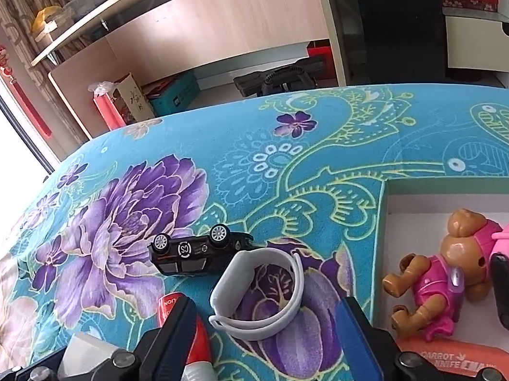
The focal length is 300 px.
1. If I'm looking through this camera, how far away is the watch at <236, 279>? Give it in cm. Leave out the unit.
16.8
2. What gripper opening do I need for the watch at <236, 279>? Give it in cm. Leave out the unit.
4.7
3. Which object, the toy dog at <440, 279> or the tube, has more distance to the camera?
tube
